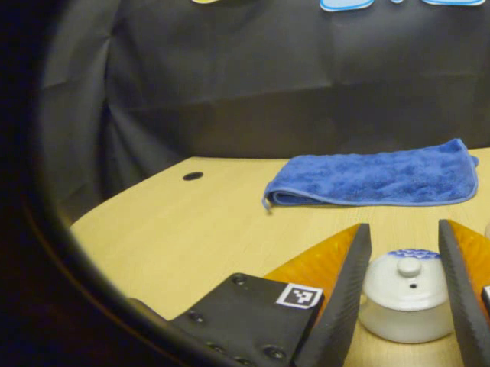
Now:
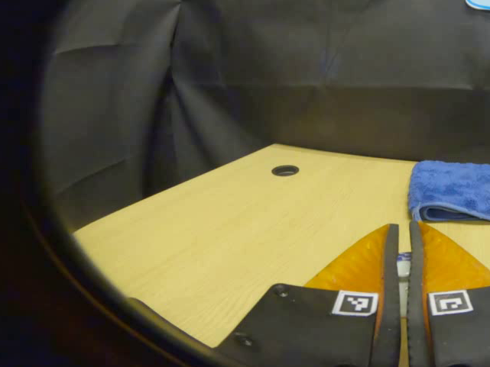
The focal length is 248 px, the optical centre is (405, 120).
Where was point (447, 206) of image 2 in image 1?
[290, 191]
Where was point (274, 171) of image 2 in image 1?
[184, 177]
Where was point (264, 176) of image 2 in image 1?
[176, 182]
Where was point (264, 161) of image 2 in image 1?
[178, 171]
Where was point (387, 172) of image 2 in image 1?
[270, 170]
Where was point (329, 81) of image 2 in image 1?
[219, 95]
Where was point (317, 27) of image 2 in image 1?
[206, 48]
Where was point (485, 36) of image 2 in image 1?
[340, 34]
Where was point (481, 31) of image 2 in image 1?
[337, 31]
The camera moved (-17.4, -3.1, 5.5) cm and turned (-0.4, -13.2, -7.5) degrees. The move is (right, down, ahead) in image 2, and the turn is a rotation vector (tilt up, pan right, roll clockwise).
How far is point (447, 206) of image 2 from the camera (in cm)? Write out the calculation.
In image 1: (290, 191)
Lens distortion: too large to triangulate
Depth by eye ≈ 33.8 cm
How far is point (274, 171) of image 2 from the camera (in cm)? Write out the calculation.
In image 1: (184, 177)
Lens distortion: too large to triangulate
Depth by eye ≈ 48.4 cm
